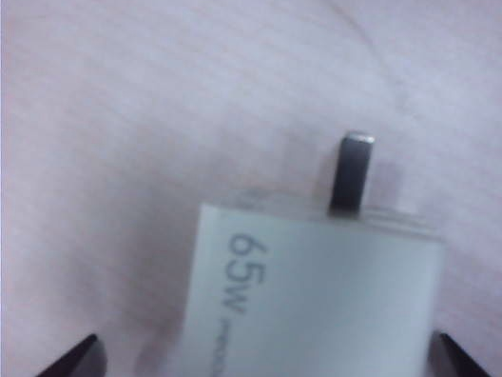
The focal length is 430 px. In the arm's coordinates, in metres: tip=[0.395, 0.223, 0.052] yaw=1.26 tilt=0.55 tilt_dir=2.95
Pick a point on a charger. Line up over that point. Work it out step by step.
Charger: pixel (315, 307)
Going straight down, the gripper lands at: (269, 341)
Offset right in the image ~ 0.012 m
Offset up in the image ~ 0.016 m
Image right, in the arm's axes = (cos(yaw), sin(yaw)) = (cos(1.26), sin(1.26)) = (0.306, 0.952)
Image up, in the arm's axes = (-sin(yaw), cos(yaw)) = (-0.952, 0.306)
Move = offset right * image right + offset up * image up = 0.012 * (0.306, 0.952) + 0.016 * (-0.952, 0.306) = (-0.012, 0.016) m
Target = tip + move = (0.395, 0.223) + (-0.012, 0.016) = (0.383, 0.239) m
Length of the move = sqrt((-0.012)**2 + 0.016**2) = 0.02000 m
Lined up before moving (within 0.02 m)? 0.02000 >= 0.02, so no
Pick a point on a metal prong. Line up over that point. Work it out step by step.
Metal prong: pixel (352, 170)
Going straight down, the gripper lands at: (269, 341)
Offset right in the image ~ 0.017 m
Offset up in the image ~ 0.038 m
Image right, in the arm's axes = (cos(yaw), sin(yaw)) = (cos(1.26), sin(1.26)) = (0.306, 0.952)
Image up, in the arm's axes = (-sin(yaw), cos(yaw)) = (-0.952, 0.306)
Move = offset right * image right + offset up * image up = 0.017 * (0.306, 0.952) + 0.038 * (-0.952, 0.306) = (-0.031, 0.028) m
Target = tip + move = (0.395, 0.223) + (-0.031, 0.028) = (0.364, 0.251) m
Length of the move = sqrt((-0.031)**2 + 0.028**2) = 0.042 m
Lined up before moving (within 0.02 m)? 0.042 >= 0.02, so no
